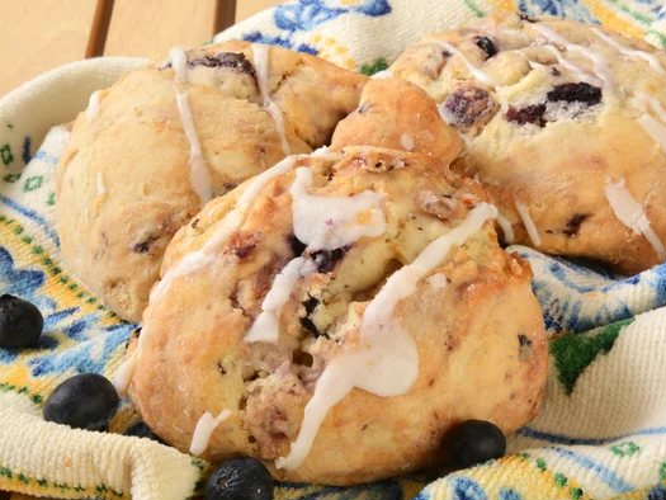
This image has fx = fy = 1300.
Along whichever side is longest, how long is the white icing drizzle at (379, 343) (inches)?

2.4 inches end to end.

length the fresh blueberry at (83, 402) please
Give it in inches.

It's 0.6 inches long.

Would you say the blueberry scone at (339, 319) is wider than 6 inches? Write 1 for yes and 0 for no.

0

